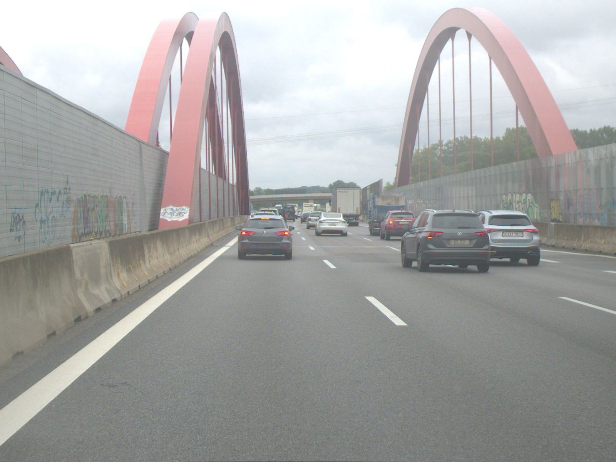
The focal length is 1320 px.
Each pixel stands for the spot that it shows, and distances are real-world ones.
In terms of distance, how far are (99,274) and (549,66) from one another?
2375 inches

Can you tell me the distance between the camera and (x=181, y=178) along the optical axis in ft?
211

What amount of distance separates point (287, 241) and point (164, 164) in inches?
950

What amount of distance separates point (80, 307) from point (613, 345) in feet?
22.4

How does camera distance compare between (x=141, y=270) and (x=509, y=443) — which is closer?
(x=509, y=443)

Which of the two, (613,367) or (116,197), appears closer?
(613,367)

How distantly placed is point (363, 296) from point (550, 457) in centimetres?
1546

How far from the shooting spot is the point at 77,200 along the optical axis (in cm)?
3620

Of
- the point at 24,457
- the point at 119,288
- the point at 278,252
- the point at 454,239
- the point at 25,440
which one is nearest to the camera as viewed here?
the point at 24,457

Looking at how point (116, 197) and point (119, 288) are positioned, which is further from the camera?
point (116, 197)

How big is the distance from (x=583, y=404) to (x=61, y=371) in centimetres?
489

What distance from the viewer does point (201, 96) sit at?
7324 centimetres

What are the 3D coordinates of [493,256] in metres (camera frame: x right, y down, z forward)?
(4.56, 0.62, 32.54)

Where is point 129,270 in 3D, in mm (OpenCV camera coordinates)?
(-3151, 683, 23193)

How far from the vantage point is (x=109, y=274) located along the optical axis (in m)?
20.7

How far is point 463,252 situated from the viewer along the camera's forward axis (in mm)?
32515

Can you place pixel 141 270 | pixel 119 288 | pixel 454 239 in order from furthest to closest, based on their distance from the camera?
1. pixel 454 239
2. pixel 141 270
3. pixel 119 288

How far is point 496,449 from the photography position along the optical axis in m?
8.61

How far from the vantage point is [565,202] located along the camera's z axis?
63068 millimetres

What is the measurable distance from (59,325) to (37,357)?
193cm

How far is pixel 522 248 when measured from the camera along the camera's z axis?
37.3 meters

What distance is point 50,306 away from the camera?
15.6 metres

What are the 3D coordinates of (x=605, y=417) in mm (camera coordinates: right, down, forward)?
(2248, 1398, 10023)
